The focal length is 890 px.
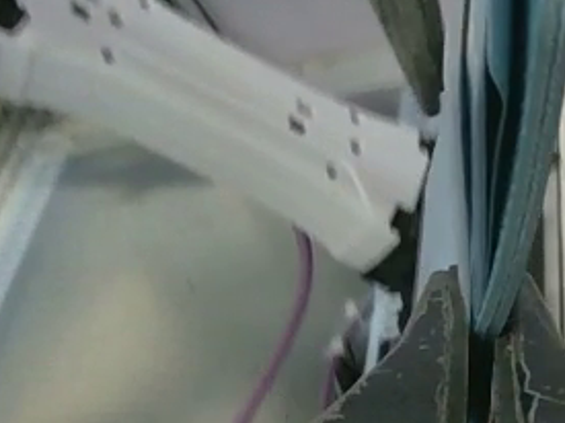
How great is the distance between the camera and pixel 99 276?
0.755 m

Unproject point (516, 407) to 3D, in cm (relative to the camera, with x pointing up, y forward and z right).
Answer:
(-2.0, 8.7, 2.3)

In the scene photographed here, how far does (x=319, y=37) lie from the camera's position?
0.793 meters

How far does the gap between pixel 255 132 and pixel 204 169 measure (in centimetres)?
3.2

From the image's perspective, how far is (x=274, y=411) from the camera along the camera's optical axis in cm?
58.8

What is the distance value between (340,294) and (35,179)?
1.226ft

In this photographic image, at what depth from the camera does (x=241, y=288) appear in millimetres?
672

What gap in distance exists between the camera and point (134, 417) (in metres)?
0.644

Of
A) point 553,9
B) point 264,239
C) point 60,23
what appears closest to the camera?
point 553,9

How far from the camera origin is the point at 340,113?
438 mm

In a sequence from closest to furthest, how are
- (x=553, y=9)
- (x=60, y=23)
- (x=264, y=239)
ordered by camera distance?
(x=553, y=9) → (x=60, y=23) → (x=264, y=239)

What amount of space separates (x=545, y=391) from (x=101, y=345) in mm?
639

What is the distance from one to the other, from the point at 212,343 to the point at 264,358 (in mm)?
48

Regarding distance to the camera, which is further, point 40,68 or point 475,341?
point 40,68

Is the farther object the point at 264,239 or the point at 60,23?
the point at 264,239

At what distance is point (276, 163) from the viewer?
42.4cm

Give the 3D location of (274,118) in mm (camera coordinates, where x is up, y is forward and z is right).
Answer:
(44, 426, -2)

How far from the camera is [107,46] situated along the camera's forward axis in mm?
411

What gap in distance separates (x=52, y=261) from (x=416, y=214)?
17.47 inches

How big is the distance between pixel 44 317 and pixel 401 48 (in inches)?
26.63

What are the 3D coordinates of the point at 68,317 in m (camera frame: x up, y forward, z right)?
(-0.081, 0.742, -0.157)

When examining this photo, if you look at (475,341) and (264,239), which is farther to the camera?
(264,239)

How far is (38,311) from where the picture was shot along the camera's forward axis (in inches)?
30.07
